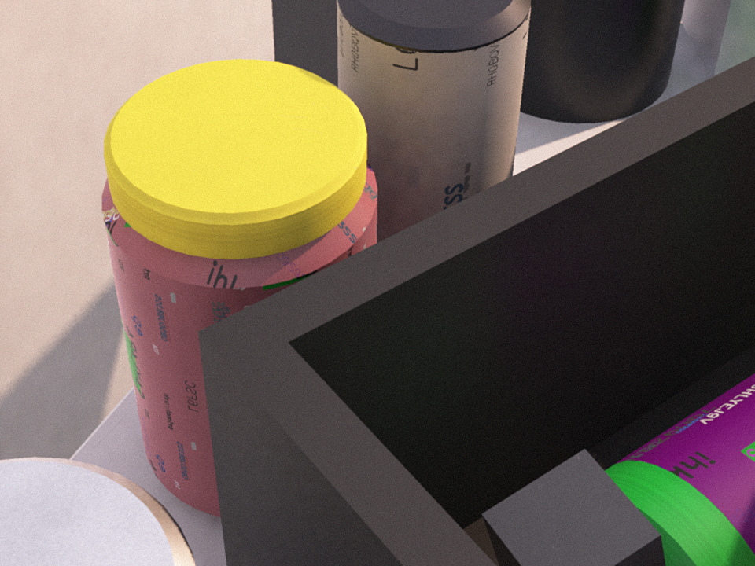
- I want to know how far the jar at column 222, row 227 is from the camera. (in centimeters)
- 31.1 cm
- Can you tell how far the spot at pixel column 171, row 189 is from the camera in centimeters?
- 31.6 cm
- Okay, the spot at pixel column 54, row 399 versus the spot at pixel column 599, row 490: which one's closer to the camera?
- the spot at pixel column 599, row 490
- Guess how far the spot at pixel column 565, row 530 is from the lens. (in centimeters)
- 29.2 cm
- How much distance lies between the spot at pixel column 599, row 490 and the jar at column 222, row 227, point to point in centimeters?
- 10.6 cm
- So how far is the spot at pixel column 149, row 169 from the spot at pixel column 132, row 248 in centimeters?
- 2.1 cm
